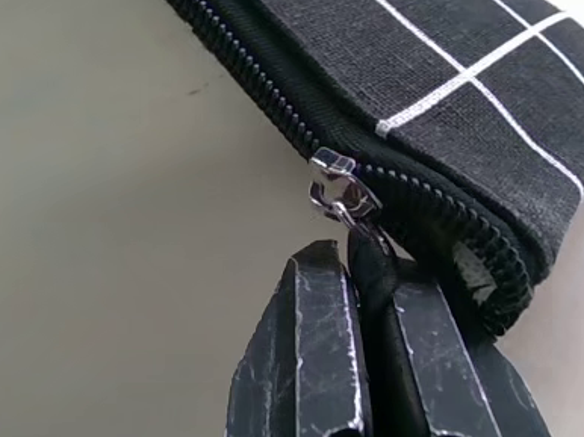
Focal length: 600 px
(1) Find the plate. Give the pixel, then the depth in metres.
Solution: No plate in view, so I can't say.
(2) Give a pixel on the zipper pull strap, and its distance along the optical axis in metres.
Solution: <372, 262>, 0.083 meters
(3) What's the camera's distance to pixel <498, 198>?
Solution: 0.085 meters
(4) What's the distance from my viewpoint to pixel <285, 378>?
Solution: 0.064 meters
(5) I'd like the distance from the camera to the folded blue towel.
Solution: I can't see the folded blue towel here.
